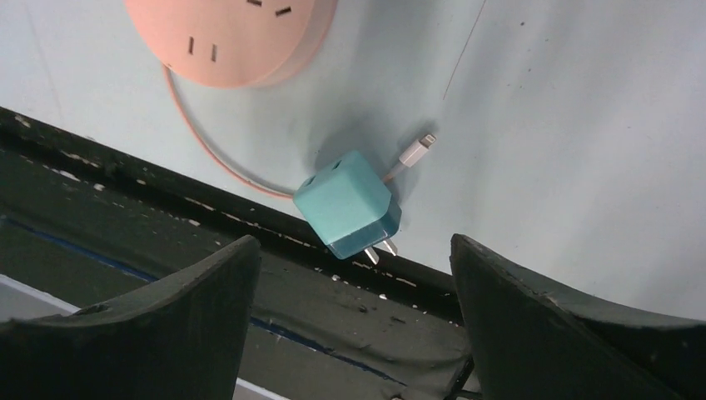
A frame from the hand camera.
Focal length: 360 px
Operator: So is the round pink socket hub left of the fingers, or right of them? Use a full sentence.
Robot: With the gripper as reference, the round pink socket hub sits to the left.
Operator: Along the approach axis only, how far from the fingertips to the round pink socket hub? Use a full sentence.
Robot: For the fingertips to be even with the round pink socket hub, the arm must advance 3.2 inches.
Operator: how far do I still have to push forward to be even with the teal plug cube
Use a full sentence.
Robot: The approach-axis offset between the TCP and the teal plug cube is 1.2 inches.
